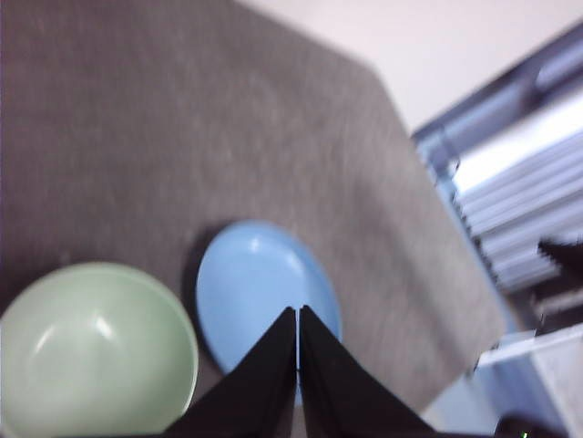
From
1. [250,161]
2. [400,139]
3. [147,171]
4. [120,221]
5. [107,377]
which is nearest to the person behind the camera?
[107,377]

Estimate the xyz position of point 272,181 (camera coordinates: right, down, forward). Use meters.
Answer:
(-0.037, -0.055, 0.587)

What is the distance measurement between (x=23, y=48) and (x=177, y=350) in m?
0.327

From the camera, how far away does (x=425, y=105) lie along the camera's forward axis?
135.8cm

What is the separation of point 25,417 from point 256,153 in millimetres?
407

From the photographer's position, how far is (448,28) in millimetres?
1091

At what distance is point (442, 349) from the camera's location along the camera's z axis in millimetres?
705

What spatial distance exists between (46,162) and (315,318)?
0.351 m

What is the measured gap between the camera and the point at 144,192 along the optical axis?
425 millimetres

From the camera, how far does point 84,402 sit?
305 mm

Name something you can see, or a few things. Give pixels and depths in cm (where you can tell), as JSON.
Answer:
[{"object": "blue-grey structure", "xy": [519, 202]}, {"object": "bowl", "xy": [96, 349], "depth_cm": 32.9}]

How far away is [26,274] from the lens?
0.320 metres

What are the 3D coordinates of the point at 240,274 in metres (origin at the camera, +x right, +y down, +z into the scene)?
(-0.065, 0.061, 0.462)

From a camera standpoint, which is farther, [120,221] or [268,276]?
[268,276]

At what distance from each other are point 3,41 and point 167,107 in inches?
6.65

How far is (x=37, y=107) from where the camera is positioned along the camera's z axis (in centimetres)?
38.6

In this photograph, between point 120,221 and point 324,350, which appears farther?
point 120,221

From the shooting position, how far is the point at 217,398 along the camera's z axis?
0.251 feet
